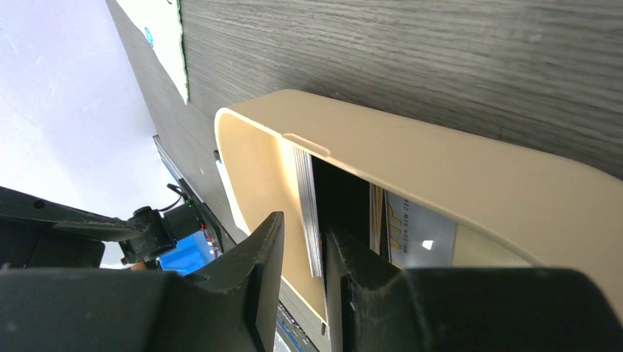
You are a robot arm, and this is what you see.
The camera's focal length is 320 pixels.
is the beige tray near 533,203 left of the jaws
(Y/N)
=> N
